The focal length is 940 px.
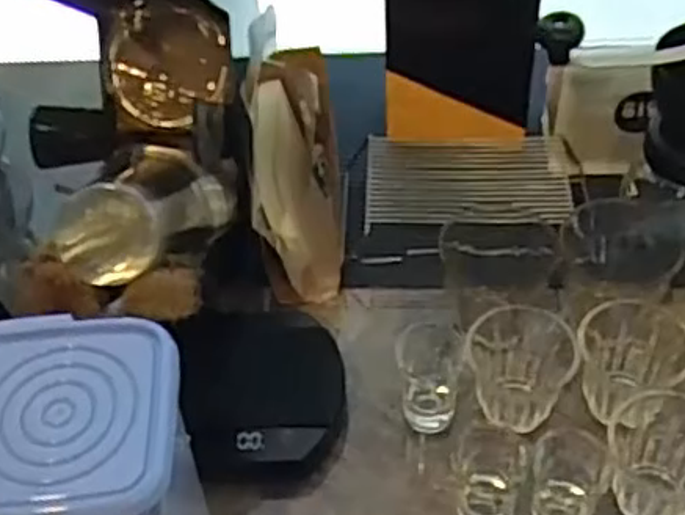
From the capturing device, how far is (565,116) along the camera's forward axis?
746 mm

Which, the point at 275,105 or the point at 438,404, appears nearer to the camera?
the point at 438,404

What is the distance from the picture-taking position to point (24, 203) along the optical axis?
89.8 centimetres

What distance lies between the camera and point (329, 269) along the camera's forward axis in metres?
0.707

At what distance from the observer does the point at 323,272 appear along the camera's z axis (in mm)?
706

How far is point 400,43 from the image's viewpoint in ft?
2.450

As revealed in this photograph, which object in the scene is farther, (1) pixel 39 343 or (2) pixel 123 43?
(2) pixel 123 43

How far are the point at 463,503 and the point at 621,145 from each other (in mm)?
328

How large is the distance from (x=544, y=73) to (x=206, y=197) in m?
0.310

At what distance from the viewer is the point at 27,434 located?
431 mm

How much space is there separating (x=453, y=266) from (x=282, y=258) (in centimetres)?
12.5

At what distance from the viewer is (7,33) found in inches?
38.39

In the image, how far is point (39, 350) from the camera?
450 mm

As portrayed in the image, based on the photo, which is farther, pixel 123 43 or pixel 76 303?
pixel 123 43

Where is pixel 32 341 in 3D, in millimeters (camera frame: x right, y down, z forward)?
(-150, 41, 451)

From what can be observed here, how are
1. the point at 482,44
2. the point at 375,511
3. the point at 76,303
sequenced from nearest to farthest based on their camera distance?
1. the point at 76,303
2. the point at 375,511
3. the point at 482,44

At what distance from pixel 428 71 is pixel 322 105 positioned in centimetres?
13.3

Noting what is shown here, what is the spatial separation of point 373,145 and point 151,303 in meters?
0.274

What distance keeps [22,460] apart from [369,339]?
31.4 cm

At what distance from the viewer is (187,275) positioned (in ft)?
1.808

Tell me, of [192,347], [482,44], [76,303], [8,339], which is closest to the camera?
[8,339]

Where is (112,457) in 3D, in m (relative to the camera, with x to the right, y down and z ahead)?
(-0.104, 0.090, 0.421)

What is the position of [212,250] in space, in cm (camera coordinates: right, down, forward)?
(-9.7, -0.5, 70.2)
